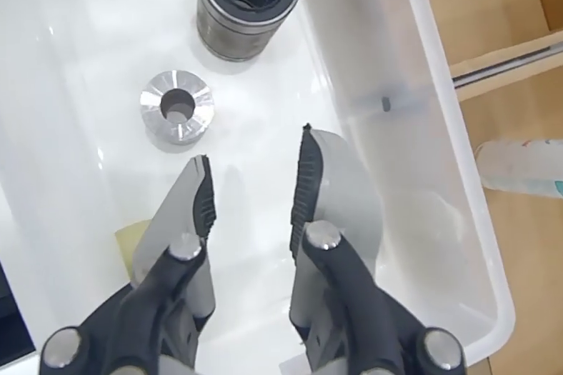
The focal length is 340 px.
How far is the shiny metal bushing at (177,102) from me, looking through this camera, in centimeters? 19 cm.
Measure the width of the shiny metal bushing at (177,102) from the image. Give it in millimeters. 38 mm.
